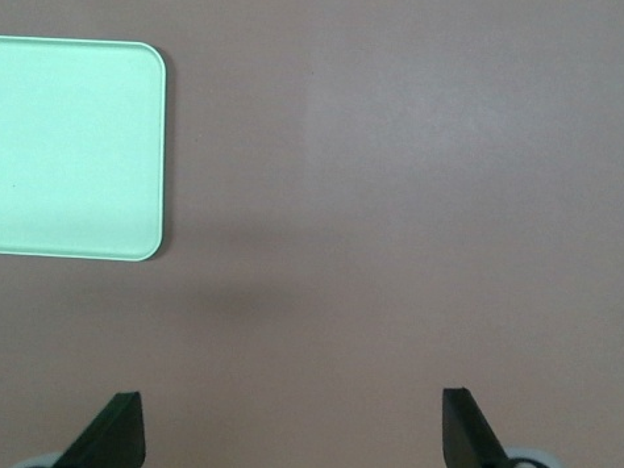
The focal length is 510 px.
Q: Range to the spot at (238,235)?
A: It's 64.1 centimetres away.
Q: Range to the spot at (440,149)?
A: It's 61.1 centimetres away.
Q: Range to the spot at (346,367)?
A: It's 65.9 centimetres away.
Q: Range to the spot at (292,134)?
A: It's 61.8 centimetres away.
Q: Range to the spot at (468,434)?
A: It's 12.2 centimetres away.
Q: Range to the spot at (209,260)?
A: It's 64.8 centimetres away.
